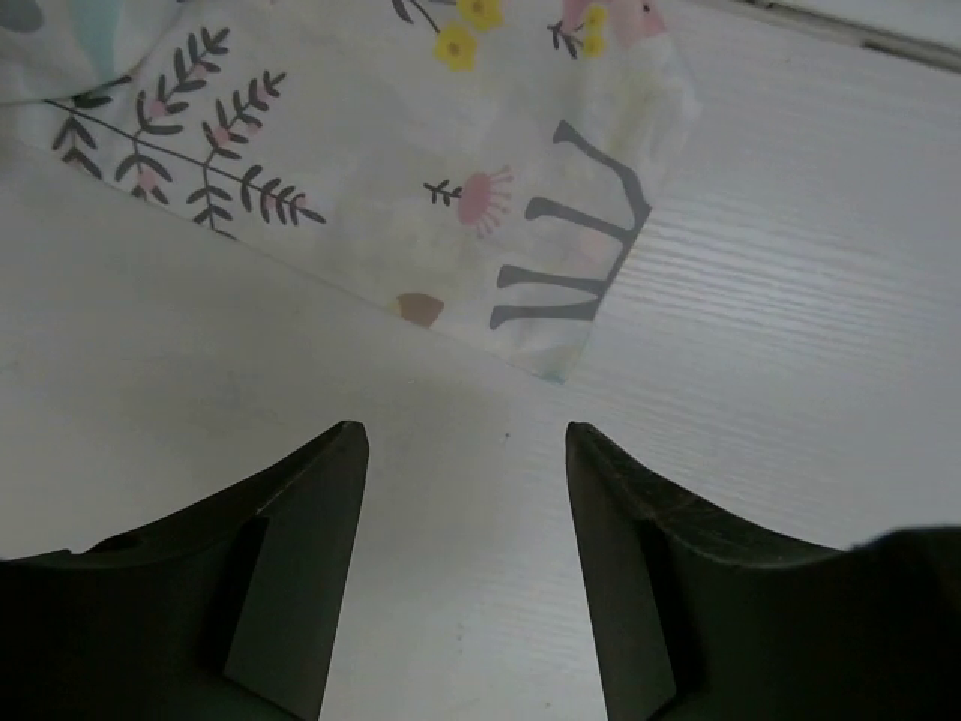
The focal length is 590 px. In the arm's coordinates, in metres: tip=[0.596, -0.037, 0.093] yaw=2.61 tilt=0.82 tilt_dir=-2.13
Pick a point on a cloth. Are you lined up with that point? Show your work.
Cloth: at (452, 158)
Going straight down, the gripper lands at: (464, 402)
Error right in the picture: about -0.003 m
Error up in the picture: about 0.083 m
Picture right, in the arm's axes = (cos(yaw), sin(yaw)) = (cos(2.61), sin(2.61)) = (-0.862, 0.507)
Picture up, in the arm's axes = (-sin(yaw), cos(yaw)) = (-0.507, -0.862)
Move = error right * picture right + error up * picture up = -0.003 * (-0.862, 0.507) + 0.083 * (-0.507, -0.862) = (-0.039, -0.073) m
Target = tip + move = (0.596, -0.037) + (-0.039, -0.073) = (0.557, -0.110) m
Distance to move = sqrt((-0.039)^2 + (-0.073)^2) = 0.083 m
Lined up (within 0.02 m)? 0.083 >= 0.02, so no
